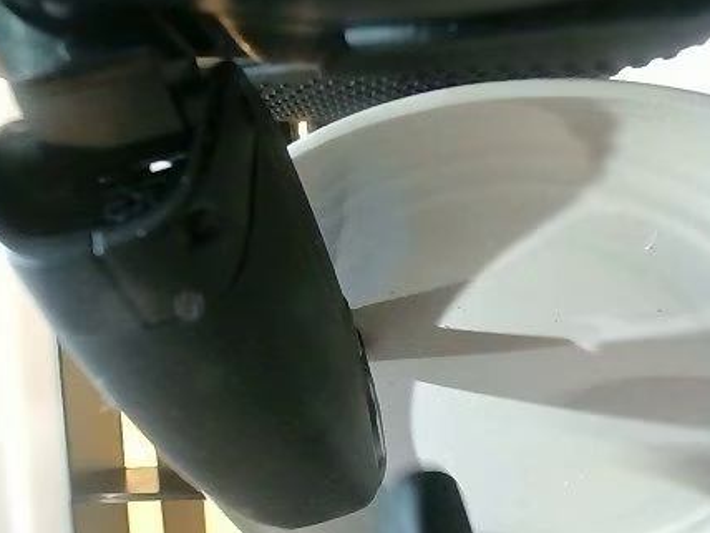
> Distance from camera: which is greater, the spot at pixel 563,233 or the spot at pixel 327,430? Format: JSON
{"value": "spot at pixel 563,233"}
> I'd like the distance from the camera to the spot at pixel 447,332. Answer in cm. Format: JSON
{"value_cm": 13.2}
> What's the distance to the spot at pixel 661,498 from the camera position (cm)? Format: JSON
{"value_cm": 13.5}
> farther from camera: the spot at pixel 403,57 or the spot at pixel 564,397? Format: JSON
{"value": "spot at pixel 564,397"}
